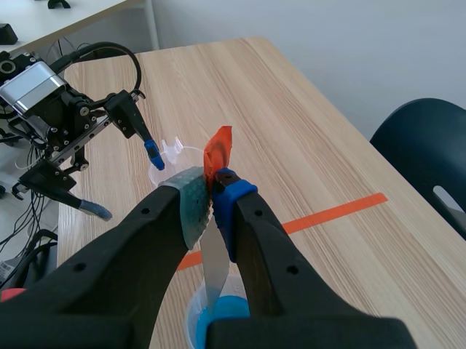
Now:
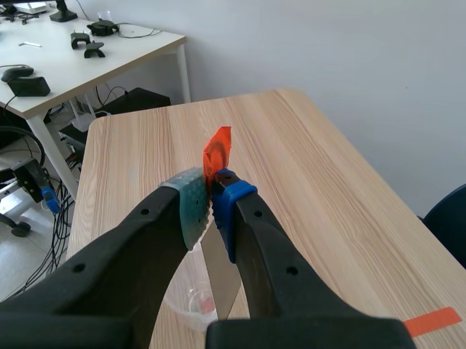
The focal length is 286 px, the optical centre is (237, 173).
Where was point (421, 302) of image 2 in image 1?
[360, 192]
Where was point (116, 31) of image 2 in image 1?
out of view
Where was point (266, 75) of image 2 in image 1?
[234, 28]
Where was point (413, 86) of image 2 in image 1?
[367, 34]
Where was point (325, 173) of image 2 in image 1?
[287, 105]
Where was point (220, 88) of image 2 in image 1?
[190, 43]
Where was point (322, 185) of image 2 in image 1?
[285, 114]
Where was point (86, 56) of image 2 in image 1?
[50, 7]
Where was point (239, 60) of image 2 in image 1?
[207, 14]
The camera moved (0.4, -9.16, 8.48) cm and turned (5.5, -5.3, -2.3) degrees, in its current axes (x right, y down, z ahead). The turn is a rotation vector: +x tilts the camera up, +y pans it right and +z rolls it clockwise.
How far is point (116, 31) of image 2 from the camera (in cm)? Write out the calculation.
Match in image 1: out of view, so can't triangulate
Estimated depth ≈ 122.0 cm
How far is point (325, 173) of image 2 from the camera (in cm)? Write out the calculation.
Match in image 1: (287, 105)
Lens distortion: small
Without the rotation = (287, 105) rotated by (-5.5, 5.3, 2.3) degrees = (316, 135)
Parallax in y = 135 - 173 = -38 px
Pixels from centre = 135 - 173 = -38 px
Depth = (focal length · move down - pixels from centre · move ahead) / parallax = (286 · (-9.16) - (-38) · 8.48) / (-38) = (-2619.76 - (-322.24)) / (-38) = -2297.52 / (-38) = 60.5 cm
